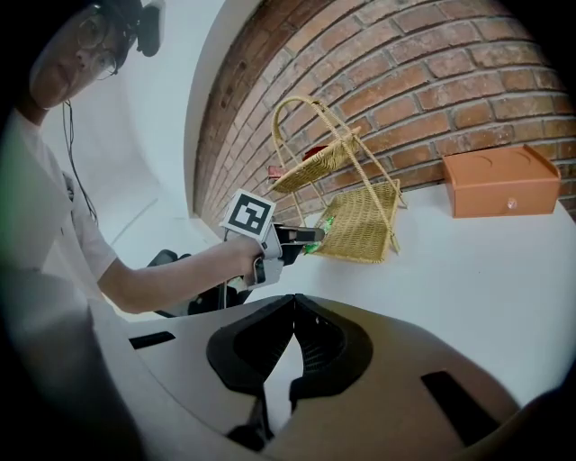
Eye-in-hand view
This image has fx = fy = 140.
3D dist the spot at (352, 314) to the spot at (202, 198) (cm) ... 175.4
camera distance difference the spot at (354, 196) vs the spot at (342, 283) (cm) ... 14.6
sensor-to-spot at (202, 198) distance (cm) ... 137.0
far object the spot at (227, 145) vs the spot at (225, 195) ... spot at (225, 195)
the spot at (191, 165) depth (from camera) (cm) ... 77.8
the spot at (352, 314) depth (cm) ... 7.4
